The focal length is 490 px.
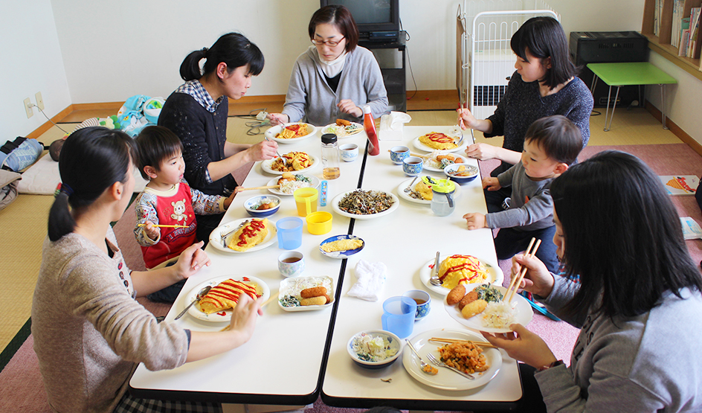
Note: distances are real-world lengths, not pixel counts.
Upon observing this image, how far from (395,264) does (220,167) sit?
1.11 m

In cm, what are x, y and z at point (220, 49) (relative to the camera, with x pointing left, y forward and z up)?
(58, 218, 69)

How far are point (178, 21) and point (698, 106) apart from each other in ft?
15.2

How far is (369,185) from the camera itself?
206cm

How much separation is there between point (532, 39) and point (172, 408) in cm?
195

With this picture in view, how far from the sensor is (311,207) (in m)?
1.83

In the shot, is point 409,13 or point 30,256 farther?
point 409,13

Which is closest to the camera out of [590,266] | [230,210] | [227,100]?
[590,266]

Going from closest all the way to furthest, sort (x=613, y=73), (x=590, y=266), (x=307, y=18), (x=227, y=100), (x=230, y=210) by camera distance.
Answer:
(x=590, y=266) → (x=230, y=210) → (x=227, y=100) → (x=613, y=73) → (x=307, y=18)

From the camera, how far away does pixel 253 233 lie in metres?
1.67

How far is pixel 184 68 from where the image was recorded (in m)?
2.29

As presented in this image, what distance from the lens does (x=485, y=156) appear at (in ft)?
7.08

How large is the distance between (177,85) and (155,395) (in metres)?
4.62

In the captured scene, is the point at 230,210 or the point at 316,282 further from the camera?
the point at 230,210

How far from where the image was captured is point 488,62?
417 cm

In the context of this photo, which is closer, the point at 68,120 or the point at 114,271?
the point at 114,271

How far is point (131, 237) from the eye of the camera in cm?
304

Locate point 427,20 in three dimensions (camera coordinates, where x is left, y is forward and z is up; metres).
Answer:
(-0.75, 4.88, 1.84)

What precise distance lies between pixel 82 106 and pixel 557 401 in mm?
5662

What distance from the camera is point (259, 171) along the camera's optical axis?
7.52ft

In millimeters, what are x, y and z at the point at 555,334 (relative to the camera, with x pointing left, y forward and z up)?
(-866, 2094, -543)

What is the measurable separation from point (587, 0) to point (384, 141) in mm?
3315

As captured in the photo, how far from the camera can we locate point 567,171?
3.46ft
